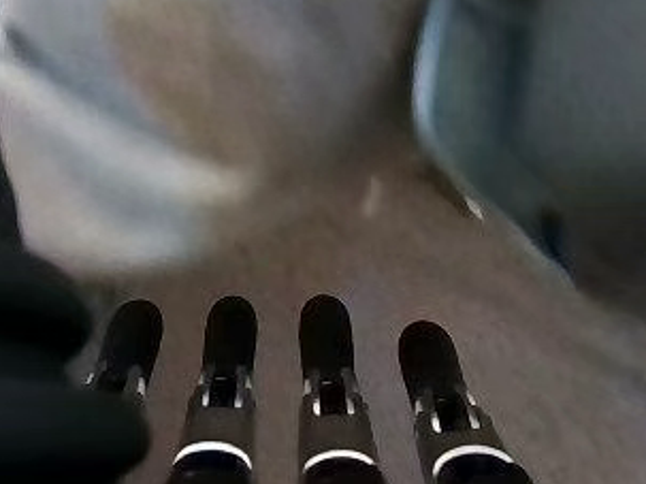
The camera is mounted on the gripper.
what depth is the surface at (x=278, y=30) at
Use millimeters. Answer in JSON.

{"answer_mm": 115}

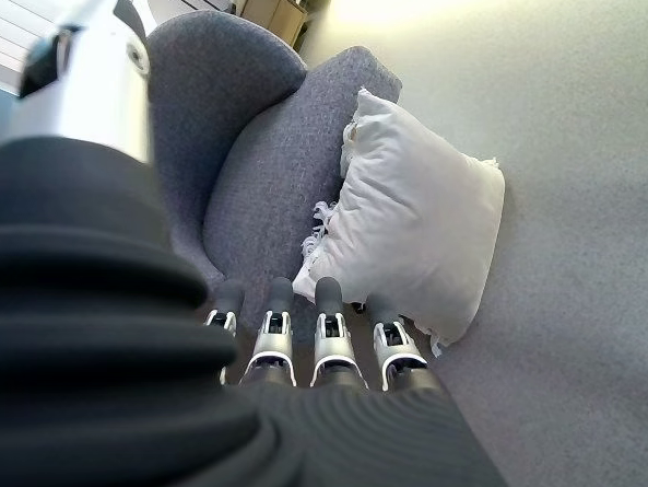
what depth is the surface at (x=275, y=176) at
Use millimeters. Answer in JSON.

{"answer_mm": 719}

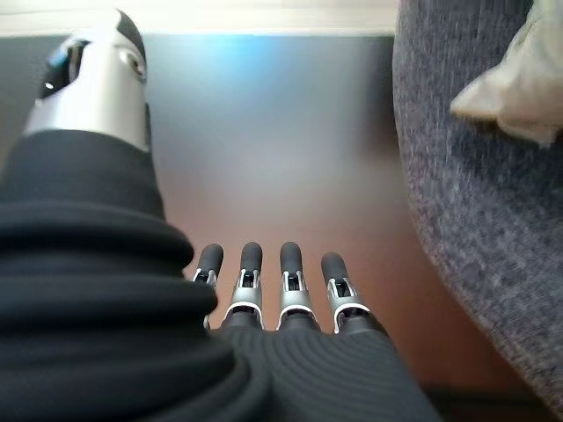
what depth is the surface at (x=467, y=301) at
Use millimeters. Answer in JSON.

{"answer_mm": 233}

